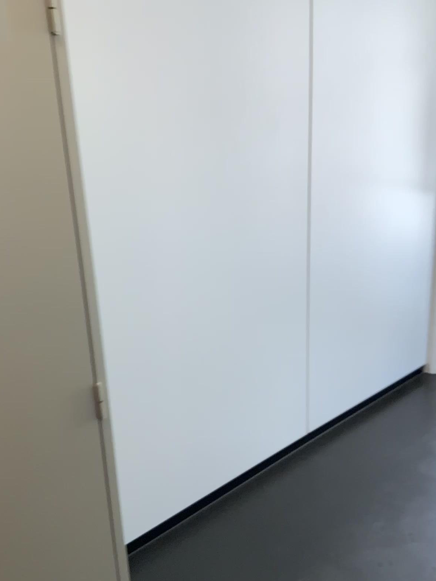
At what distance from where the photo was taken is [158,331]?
209cm

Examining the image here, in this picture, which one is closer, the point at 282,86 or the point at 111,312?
the point at 111,312

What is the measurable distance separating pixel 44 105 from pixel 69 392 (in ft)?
1.95

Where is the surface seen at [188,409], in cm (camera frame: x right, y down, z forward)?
(-11, 46, 227)

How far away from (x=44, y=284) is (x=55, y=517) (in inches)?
21.1

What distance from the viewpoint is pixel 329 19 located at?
2.40 meters

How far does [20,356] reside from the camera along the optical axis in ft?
3.88

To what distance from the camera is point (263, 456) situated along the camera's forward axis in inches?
104

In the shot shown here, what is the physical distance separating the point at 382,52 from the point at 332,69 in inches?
15.0

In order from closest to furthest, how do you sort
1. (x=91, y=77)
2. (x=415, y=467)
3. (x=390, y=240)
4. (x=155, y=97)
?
1. (x=91, y=77)
2. (x=155, y=97)
3. (x=415, y=467)
4. (x=390, y=240)

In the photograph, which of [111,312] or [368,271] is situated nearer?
[111,312]

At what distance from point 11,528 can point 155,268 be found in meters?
1.00

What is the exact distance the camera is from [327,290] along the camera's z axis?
9.01 ft

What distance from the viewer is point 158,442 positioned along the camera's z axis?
219 cm

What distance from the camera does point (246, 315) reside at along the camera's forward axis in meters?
2.40

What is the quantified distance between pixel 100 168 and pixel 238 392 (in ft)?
3.69

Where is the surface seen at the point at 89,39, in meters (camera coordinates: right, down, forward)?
(-0.35, -0.69, 1.65)

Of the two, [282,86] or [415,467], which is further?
[415,467]

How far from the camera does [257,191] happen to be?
2306mm

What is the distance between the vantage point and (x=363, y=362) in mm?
3106

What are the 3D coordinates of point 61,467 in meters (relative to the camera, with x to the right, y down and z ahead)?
(-0.35, 0.39, 1.31)

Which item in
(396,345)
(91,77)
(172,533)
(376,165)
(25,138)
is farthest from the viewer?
(396,345)

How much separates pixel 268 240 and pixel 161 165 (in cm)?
63
